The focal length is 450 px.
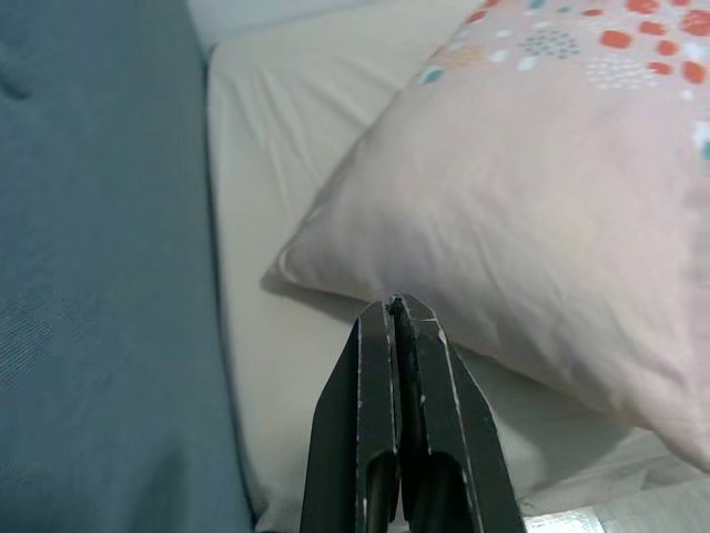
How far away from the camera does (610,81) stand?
0.415 meters

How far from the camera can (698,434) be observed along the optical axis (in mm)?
279

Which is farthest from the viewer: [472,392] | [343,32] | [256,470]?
[343,32]

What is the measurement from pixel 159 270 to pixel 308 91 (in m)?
0.497

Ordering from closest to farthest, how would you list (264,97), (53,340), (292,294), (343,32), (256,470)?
(53,340) → (256,470) → (292,294) → (264,97) → (343,32)

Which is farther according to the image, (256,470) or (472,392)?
(256,470)

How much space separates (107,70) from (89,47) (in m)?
0.024

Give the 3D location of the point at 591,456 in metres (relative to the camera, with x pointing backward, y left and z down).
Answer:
(-0.366, -0.195, 0.155)

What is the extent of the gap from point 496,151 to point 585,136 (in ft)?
0.248

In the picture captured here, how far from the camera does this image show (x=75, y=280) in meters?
0.221

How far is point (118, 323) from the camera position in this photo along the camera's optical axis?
0.840 feet

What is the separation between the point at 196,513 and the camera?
0.984 ft

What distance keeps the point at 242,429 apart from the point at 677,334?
35.4 centimetres

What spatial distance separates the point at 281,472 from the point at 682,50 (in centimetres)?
55.2

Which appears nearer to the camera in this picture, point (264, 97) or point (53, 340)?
point (53, 340)

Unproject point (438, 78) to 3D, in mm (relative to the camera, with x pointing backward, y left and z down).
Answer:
(-480, -90, -203)

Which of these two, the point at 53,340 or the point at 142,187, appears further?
the point at 142,187

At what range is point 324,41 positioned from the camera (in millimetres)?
828

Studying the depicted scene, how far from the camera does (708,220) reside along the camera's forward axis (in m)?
0.365

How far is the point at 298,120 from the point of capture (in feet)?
2.271

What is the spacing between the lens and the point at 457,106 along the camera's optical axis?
0.436 meters

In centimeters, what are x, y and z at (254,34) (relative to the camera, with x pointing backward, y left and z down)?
(-85.7, 19.1, -44.5)

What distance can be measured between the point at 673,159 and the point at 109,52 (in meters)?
0.455
